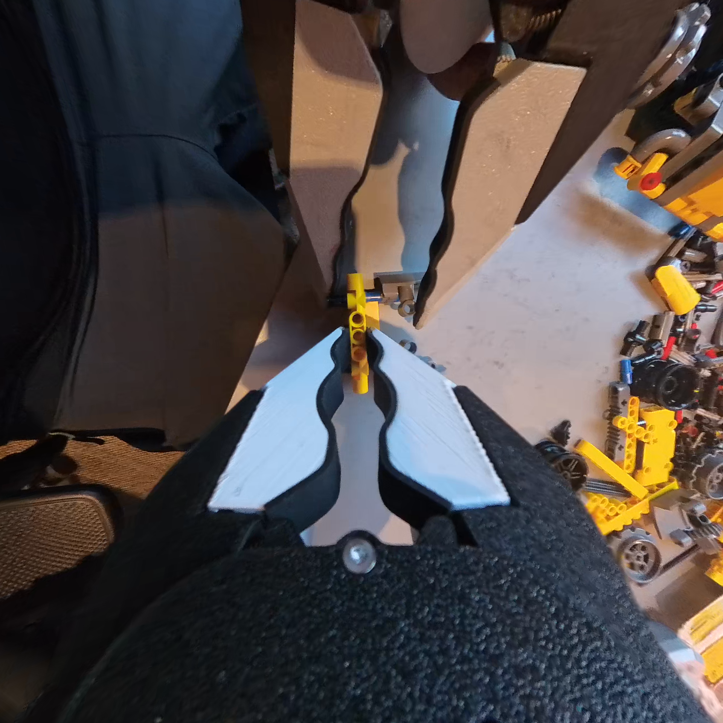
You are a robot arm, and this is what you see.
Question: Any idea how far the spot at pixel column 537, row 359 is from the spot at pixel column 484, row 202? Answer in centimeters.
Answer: Estimated: 12.6cm.

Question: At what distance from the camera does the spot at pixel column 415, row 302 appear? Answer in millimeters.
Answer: 146mm, roughly.

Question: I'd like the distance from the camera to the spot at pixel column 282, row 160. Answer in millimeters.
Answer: Looks like 97mm.

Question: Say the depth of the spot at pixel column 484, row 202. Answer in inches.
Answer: Maybe 4.0in.

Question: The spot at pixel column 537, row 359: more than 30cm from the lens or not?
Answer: no

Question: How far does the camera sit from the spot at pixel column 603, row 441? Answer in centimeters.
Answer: Roughly 21.1cm.

